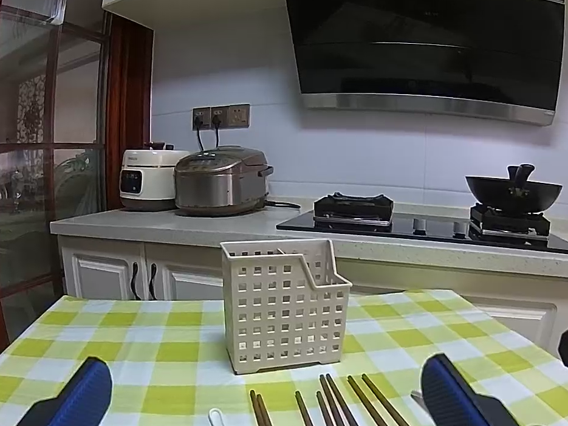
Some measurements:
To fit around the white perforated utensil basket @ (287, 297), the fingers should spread 0.15 m.
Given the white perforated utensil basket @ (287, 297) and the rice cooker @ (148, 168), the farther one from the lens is the rice cooker.
